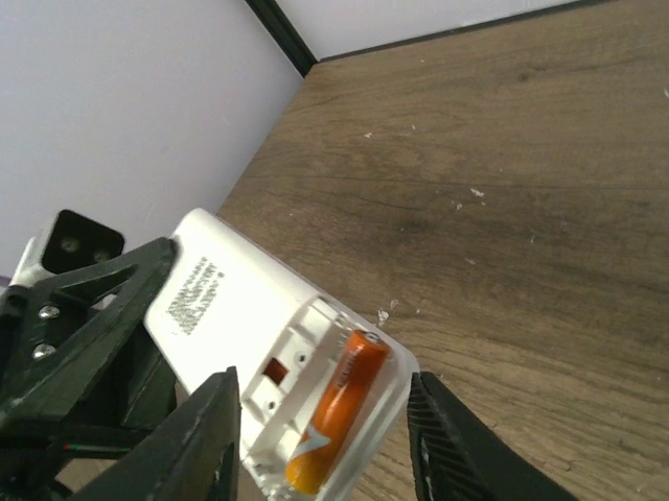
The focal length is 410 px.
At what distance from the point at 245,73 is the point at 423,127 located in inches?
14.64

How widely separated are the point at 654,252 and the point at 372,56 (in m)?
0.470

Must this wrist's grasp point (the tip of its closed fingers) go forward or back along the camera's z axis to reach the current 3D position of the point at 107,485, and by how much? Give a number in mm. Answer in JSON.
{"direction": "back", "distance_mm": 43}

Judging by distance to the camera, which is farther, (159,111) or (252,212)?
(159,111)

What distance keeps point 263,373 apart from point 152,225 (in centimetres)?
55.6

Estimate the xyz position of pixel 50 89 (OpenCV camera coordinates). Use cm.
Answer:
(-34.6, -19.8, 49.5)

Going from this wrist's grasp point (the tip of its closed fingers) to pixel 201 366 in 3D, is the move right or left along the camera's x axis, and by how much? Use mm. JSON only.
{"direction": "left", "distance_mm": 45}

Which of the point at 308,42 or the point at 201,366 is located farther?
the point at 308,42

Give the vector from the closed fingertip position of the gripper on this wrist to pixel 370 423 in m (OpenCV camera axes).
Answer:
(0.008, 0.009, 0.007)

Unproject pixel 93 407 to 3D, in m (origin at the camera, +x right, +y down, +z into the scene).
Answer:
(-0.100, 0.066, 0.169)

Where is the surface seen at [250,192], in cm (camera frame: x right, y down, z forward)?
(-11.8, -8.3, 58.7)

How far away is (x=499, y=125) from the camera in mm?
394

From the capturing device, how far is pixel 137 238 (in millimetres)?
599

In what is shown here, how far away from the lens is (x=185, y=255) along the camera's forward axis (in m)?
0.163

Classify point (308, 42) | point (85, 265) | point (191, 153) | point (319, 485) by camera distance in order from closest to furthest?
point (319, 485) → point (85, 265) → point (191, 153) → point (308, 42)

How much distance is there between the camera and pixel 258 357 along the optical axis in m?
0.120

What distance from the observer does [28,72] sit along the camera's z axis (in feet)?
1.568

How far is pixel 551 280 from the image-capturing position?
0.290 meters

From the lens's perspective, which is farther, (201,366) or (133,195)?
(133,195)

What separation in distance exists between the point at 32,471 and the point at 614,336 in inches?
12.66

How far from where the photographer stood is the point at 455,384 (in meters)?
0.289

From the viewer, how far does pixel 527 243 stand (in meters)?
0.314

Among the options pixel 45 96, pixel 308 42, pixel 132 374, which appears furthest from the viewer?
pixel 308 42

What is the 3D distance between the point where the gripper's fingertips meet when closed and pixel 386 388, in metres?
0.014

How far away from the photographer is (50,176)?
20.08 inches

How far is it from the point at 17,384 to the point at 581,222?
1.129 ft

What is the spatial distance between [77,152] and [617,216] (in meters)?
0.595
